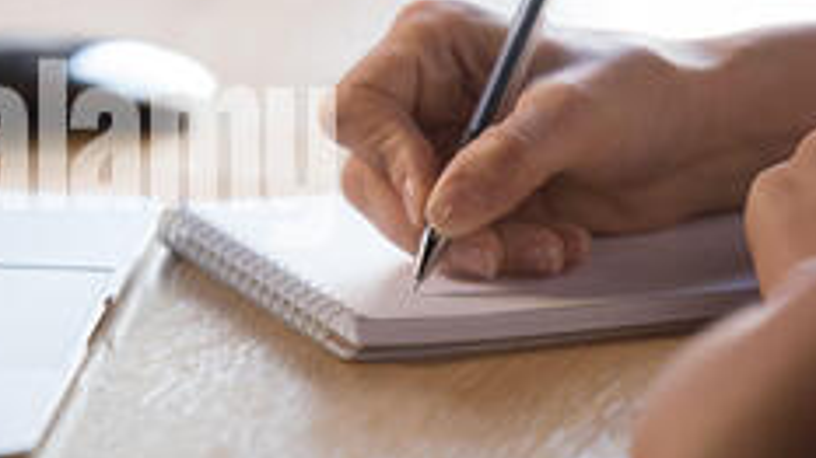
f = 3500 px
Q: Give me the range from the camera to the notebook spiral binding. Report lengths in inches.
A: 40.7
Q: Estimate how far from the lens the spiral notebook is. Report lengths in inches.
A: 39.4
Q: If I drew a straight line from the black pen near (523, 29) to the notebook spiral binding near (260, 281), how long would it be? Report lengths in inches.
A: 4.3
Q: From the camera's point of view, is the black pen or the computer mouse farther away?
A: computer mouse
